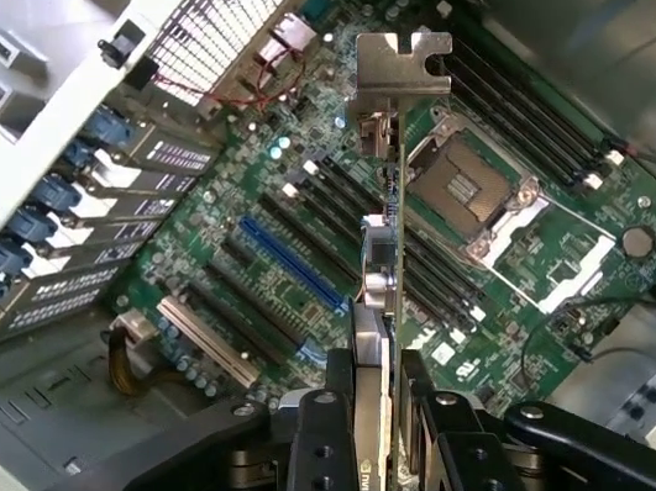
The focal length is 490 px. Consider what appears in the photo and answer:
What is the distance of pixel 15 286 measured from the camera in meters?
0.246

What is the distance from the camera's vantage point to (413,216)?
1.092 ft

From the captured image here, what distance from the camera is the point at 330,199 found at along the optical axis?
13.17 inches

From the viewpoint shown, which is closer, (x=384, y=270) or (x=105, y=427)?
(x=384, y=270)

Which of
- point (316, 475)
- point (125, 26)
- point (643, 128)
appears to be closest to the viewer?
point (316, 475)

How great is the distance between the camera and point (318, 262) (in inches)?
13.50

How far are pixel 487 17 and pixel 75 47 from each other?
0.974 ft

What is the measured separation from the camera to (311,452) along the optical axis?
0.285 ft

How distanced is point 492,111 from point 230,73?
17.5 cm

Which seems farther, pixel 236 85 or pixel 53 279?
pixel 236 85

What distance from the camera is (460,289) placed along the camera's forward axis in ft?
1.099

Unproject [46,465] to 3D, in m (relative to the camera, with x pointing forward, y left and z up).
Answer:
(0.230, 0.131, -0.103)

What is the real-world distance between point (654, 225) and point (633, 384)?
116 mm

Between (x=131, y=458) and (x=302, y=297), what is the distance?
26.1 cm

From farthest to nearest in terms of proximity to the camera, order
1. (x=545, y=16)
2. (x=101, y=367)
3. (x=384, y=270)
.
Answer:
(x=101, y=367) → (x=545, y=16) → (x=384, y=270)

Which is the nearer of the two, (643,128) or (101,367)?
(643,128)

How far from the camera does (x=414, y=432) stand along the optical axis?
0.392 feet

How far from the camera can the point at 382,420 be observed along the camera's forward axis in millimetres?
139

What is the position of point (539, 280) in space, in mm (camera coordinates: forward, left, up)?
(331, -145, -24)

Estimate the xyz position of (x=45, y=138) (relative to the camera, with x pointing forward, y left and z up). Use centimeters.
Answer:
(19.5, 11.4, 4.3)

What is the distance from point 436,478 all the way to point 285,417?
3.5cm

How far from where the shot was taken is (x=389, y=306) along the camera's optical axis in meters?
0.151

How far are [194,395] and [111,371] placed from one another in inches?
3.15
